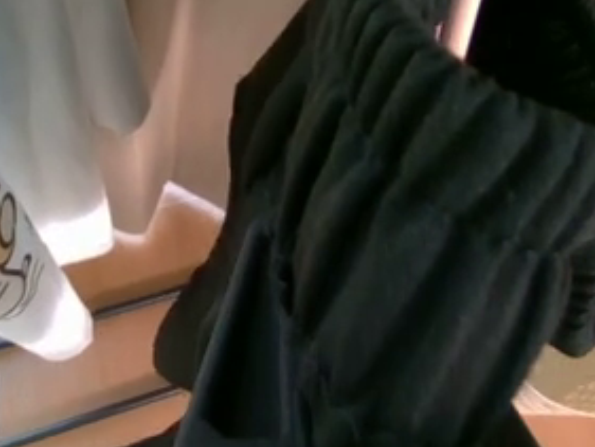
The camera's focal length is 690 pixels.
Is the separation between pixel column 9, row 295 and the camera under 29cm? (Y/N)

N

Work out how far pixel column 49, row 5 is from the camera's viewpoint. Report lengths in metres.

0.418m

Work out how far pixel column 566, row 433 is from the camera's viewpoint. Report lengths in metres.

1.380m

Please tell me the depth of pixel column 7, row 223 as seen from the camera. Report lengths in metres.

0.488m

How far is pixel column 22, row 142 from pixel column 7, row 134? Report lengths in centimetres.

3.0cm

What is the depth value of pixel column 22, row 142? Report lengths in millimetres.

473mm

